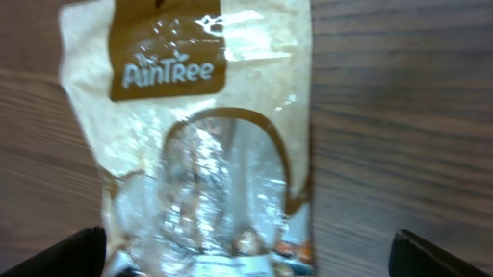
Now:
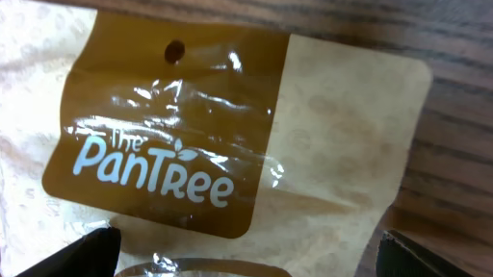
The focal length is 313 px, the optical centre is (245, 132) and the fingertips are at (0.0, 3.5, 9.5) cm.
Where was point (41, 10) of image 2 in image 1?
[85, 8]
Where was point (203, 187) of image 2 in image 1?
[195, 72]
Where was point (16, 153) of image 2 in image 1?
[92, 87]
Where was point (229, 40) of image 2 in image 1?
out of view
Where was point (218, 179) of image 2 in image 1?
[202, 65]
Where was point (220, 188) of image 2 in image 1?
[205, 69]
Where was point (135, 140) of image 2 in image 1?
[152, 59]
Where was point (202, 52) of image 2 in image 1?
out of view
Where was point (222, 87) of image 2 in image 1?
[189, 9]
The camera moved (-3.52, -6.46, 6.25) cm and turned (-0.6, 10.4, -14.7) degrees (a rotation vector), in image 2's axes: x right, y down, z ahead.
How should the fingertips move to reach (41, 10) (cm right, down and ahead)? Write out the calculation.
Same point in image 1: (85, 8)
Lens distortion: small
With the camera's turn undone = (85, 8) rotated by (0.6, -10.4, 14.7) degrees = (48, -58)
Parallax in y = -58 − 10 = -68 px
Pixels from centre = -58 − 132 = -190 px
Depth = (focal length × move down − pixels from centre × move ahead) / parallax = (313 × (-6.46) − (-190) × 6.25) / (-68) = (-2021.98 − (-1187.5)) / (-68) = -834.48 / (-68) = 12.3 cm
Right of the camera = (x − centre x) × depth / focal length = (41 − 245) × 12.3 / 313 = -8.0 cm
Down from the camera = (y − centre y) × depth / focal length = (10 − 132) × 12.3 / 313 = -4.8 cm
Offset = (right, down, depth) − fingertips = (-8.0, -4.8, 12.3) − (0.0, 3.5, 9.5) = (-8.0, -8.3, 2.8) cm
Between the fingers? no
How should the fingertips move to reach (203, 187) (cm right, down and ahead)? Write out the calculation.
Same point in image 1: (195, 72)
Lens distortion: small
With the camera's turn undone = (195, 72) rotated by (0.6, -10.4, 14.7) degrees = (153, 47)
Parallax in y = 47 − 187 = -140 px
Pixels from centre = 47 − 132 = -85 px
Depth = (focal length × move down − pixels from centre × move ahead) / parallax = (313 × (-6.46) − (-85) × 6.25) / (-140) = (-2021.98 − (-531.25)) / (-140) = -1490.73 / (-140) = 10.6 cm
Right of the camera = (x − centre x) × depth / focal length = (203 − 245) × 10.6 / 313 = -1.4 cm
Down from the camera = (y − centre y) × depth / focal length = (187 − 132) × 10.6 / 313 = 1.9 cm
Offset = (right, down, depth) − fingertips = (-1.4, 1.9, 10.6) − (0.0, 3.5, 9.5) = (-1.4, -1.6, 1.1) cm
Between the fingers? no
